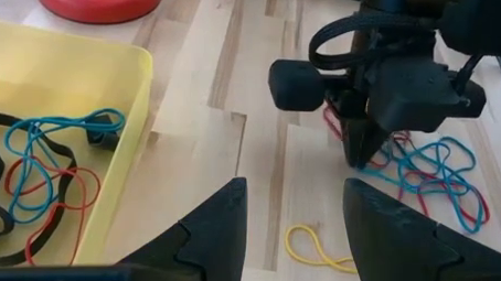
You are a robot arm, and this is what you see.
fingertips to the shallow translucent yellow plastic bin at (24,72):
339 millimetres
